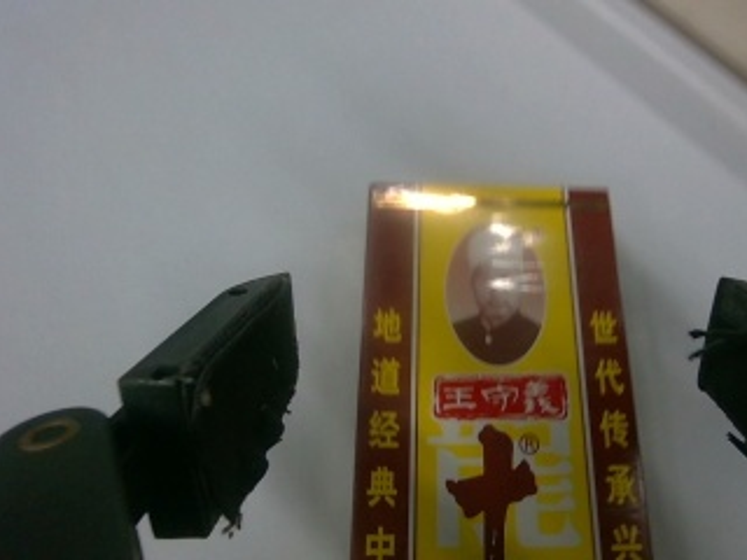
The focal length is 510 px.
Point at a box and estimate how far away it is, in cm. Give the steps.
Pixel: (498, 451)
Opposite edges: (360, 372), (629, 372)
Span in pixels = 629 - 360 = 269 px
Real span ~ 5.7 cm
Distance = focal length * real span / span in pixels = 510 * 5.7 / 269 = 10.8 cm
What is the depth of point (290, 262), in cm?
13.9
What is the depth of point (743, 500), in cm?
12.4
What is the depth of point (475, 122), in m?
0.16
